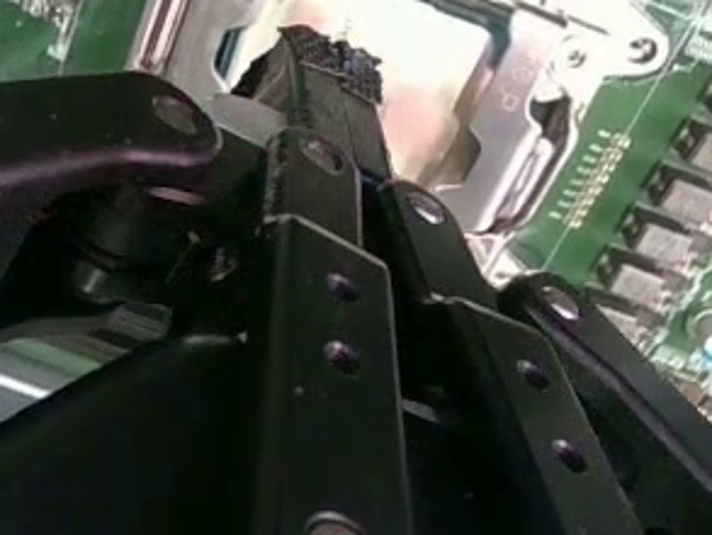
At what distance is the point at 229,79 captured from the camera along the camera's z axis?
177 millimetres

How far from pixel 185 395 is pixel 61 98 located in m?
0.037

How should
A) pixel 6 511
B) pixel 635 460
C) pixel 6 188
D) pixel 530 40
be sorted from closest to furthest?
pixel 6 511 → pixel 6 188 → pixel 635 460 → pixel 530 40

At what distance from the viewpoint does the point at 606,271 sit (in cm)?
20.4

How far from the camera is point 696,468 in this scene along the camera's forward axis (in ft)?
0.351

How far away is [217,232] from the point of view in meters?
0.113

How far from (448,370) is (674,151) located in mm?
109

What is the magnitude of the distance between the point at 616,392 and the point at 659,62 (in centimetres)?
9.0

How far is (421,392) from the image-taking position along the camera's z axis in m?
0.104

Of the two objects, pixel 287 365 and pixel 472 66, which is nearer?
pixel 287 365

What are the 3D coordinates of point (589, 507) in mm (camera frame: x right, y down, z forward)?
(19, 19, 85)

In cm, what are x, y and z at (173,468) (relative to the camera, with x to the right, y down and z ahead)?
(-1.4, 1.5, 7.4)

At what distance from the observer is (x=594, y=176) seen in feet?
0.643

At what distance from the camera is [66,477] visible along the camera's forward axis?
2.66 inches

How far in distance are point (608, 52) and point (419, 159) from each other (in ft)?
0.130

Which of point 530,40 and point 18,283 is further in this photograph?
point 530,40

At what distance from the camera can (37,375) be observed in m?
0.215

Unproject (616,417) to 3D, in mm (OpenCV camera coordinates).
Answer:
(28, 16, 113)

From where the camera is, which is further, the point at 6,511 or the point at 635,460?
the point at 635,460

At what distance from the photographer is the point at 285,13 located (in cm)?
16.9

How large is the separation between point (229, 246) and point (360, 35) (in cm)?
7.2

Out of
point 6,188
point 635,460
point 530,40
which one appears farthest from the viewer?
point 530,40

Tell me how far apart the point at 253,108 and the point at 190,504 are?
0.075m
